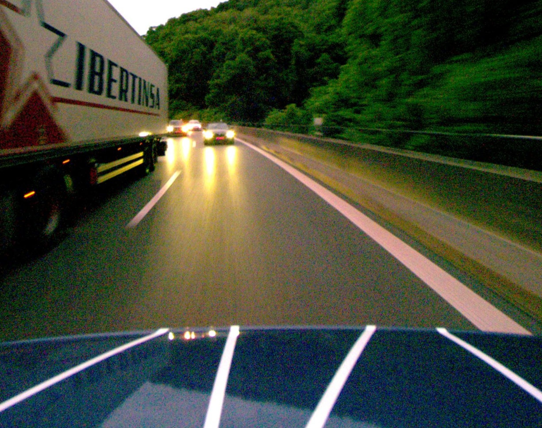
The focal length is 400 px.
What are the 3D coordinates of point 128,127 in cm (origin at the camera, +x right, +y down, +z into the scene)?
(-329, -195, 891)

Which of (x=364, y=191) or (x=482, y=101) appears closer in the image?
(x=482, y=101)

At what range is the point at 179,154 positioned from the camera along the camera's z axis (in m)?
19.4

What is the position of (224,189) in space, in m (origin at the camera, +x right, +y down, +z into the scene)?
(-1.14, -0.58, 9.72)

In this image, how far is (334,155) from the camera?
10.9 m

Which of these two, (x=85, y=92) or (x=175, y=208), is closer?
(x=85, y=92)

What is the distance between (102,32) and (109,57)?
549mm

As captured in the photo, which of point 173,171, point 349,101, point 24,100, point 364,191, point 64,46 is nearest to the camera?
point 24,100

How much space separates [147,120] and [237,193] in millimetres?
4003

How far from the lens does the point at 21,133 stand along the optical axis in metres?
4.07

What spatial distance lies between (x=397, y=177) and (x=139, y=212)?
470cm

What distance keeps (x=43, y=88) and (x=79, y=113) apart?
4.10 ft

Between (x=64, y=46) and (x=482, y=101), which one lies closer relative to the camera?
(x=64, y=46)

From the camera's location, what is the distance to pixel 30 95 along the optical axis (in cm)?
417

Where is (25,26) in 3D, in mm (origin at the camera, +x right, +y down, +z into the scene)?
(-2713, -2021, 3915)

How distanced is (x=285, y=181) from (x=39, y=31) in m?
7.36

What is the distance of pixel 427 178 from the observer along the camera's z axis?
6171mm

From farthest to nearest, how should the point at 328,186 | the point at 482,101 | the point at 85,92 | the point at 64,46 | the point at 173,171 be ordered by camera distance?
1. the point at 173,171
2. the point at 328,186
3. the point at 482,101
4. the point at 85,92
5. the point at 64,46

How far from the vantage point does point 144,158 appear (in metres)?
11.0

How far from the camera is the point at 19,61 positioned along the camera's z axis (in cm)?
390

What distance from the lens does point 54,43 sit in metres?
4.67

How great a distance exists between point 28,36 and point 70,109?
1.35m

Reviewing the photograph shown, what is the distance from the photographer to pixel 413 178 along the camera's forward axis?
661 cm
